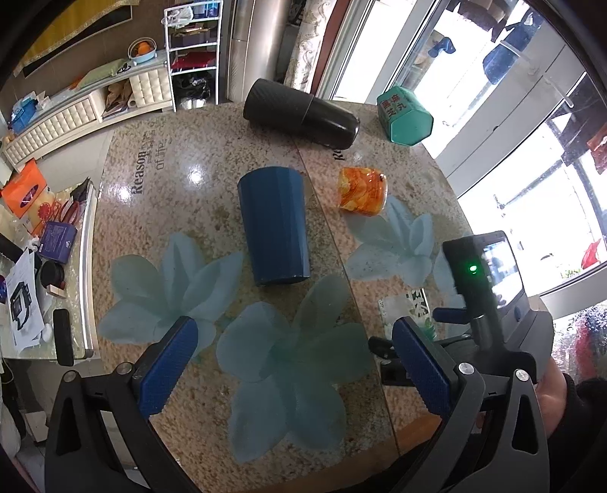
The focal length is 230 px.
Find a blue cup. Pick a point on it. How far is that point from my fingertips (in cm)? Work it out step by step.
Where the fingertips would meet: at (298, 312), depth ≈ 13.1 cm
Blue cup: at (270, 194), depth ≈ 22.8 cm
Forward = object depth − fingertip depth = 22.8 − 13.1 = 9.7 cm
Right of the fingertips ≈ -2.8 cm
Down from the fingertips ≈ -9.3 cm
Total distance = √(forward² + right² + down²) = √(9.7² + (-2.8)² + (-9.3)²) = 13.7 cm
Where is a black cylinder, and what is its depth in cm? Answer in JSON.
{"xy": [279, 107], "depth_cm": 29.7}
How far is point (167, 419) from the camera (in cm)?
18.0
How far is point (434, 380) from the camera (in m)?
0.067
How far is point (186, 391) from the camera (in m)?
0.200
